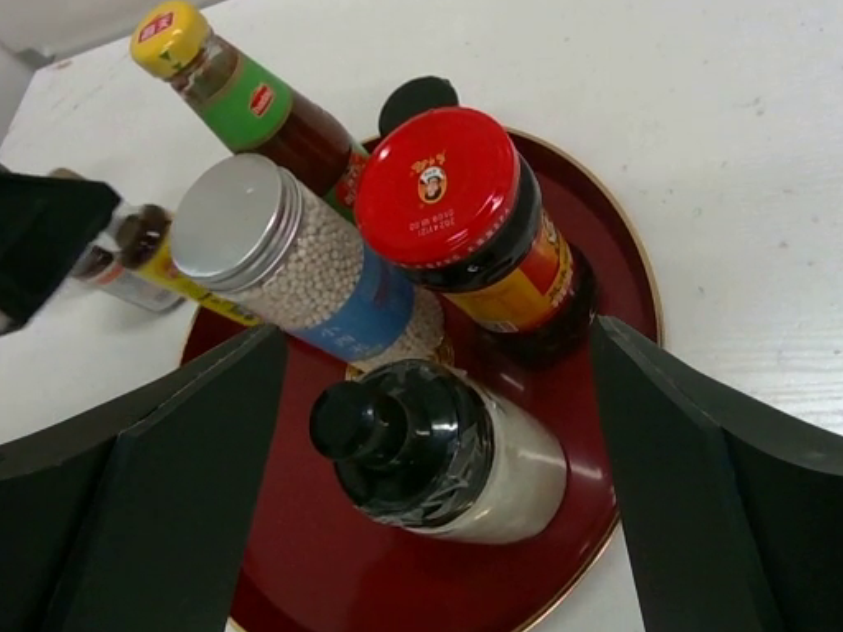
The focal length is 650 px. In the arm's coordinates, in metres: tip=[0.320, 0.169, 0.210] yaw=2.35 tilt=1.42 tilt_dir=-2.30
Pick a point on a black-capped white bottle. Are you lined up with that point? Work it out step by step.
Black-capped white bottle: at (430, 446)
Where the gripper would land, going straight down: (627, 479)
Error right in the image: about -0.039 m
Error up in the image: about -0.005 m, after correcting for the viewing angle (in raw pixels, the point is above the landing spot)
Image right, in the arm's axes = (cos(yaw), sin(yaw)) = (cos(2.35), sin(2.35)) = (-0.703, 0.711)
Image up, in the arm's axes = (-sin(yaw), cos(yaw)) = (-0.711, -0.703)
Move = error right * image right + error up * image up = -0.039 * (-0.703, 0.711) + (-0.005) * (-0.711, -0.703) = (0.031, -0.024) m
Target = tip + move = (0.320, 0.169) + (0.031, -0.024) = (0.351, 0.145) m
Distance to move = sqrt(0.031^2 + (-0.024)^2) = 0.039 m
Lined up (within 0.02 m)? 0.039 >= 0.02, so no
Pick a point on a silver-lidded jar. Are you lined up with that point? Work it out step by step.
Silver-lidded jar: at (241, 221)
Where the gripper would land, going straight down: (627, 479)
Error right in the image: about -0.101 m
Error up in the image: about 0.080 m
Image right, in the arm's axes = (cos(yaw), sin(yaw)) = (cos(2.35), sin(2.35)) = (-0.703, 0.711)
Image up, in the arm's axes = (-sin(yaw), cos(yaw)) = (-0.711, -0.703)
Move = error right * image right + error up * image up = -0.101 * (-0.703, 0.711) + 0.080 * (-0.711, -0.703) = (0.014, -0.128) m
Target = tip + move = (0.320, 0.169) + (0.014, -0.128) = (0.334, 0.041) m
Distance to move = sqrt(0.014^2 + (-0.128)^2) = 0.129 m
Lined up (within 0.02 m)? 0.129 >= 0.02, so no
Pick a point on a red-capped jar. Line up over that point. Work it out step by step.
Red-capped jar: at (438, 198)
Where the gripper would land, going straight down: (627, 479)
Error right in the image: about -0.024 m
Error up in the image: about 0.076 m
Image right, in the arm's axes = (cos(yaw), sin(yaw)) = (cos(2.35), sin(2.35)) = (-0.703, 0.711)
Image up, in the arm's axes = (-sin(yaw), cos(yaw)) = (-0.711, -0.703)
Move = error right * image right + error up * image up = -0.024 * (-0.703, 0.711) + 0.076 * (-0.711, -0.703) = (-0.037, -0.070) m
Target = tip + move = (0.320, 0.169) + (-0.037, -0.070) = (0.283, 0.099) m
Distance to move = sqrt((-0.037)^2 + (-0.070)^2) = 0.079 m
Already lined up (within 0.02 m)? 0.079 >= 0.02, so no
